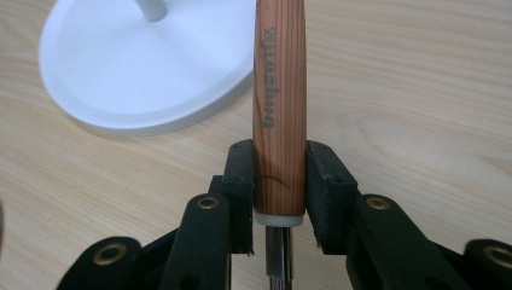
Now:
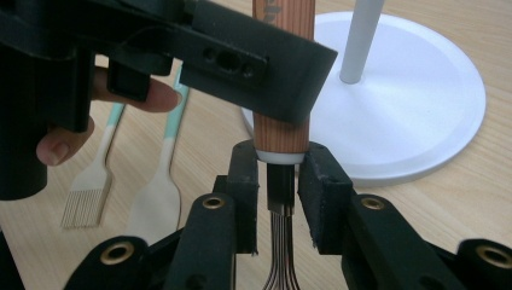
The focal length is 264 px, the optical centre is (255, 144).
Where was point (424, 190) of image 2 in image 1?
[239, 111]
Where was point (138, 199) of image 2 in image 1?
out of view
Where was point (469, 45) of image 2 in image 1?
out of view
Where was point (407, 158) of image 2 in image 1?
[214, 85]
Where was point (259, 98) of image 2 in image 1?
moved
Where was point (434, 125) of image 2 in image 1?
[239, 39]
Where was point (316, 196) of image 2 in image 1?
on the gripper
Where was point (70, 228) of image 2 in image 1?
out of view
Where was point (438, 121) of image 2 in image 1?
[244, 34]
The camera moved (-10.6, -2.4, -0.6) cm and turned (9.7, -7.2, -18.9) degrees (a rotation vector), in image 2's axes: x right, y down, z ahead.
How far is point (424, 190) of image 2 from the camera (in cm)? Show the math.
Same point in image 1: (239, 111)
Lens distortion: small
With the camera's turn undone = (239, 111) rotated by (-9.7, 7.2, 18.9) degrees = (276, 157)
Shift in x = 276 - 424 = -148 px
Pixels from centre = 276 - 255 = 21 px
Depth = (focal length * move right - pixels from centre * move ahead) / shift = (264 * (-10.6) - 21 * (-0.6)) / (-148) = (-2798.4 - (-12.6)) / (-148) = -2785.8 / (-148) = 18.8 cm
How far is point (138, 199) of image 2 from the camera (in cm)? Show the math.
Same point in image 1: out of view, so can't triangulate
Depth: about 21.1 cm
